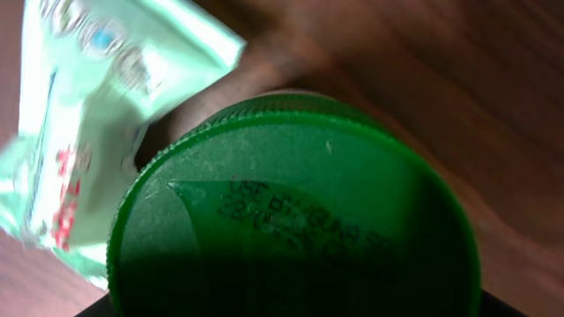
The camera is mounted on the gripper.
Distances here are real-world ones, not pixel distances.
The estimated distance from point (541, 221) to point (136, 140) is 19.8 centimetres.
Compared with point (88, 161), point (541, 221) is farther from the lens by 3.6 centimetres.
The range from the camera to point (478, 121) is 12.8 centimetres.
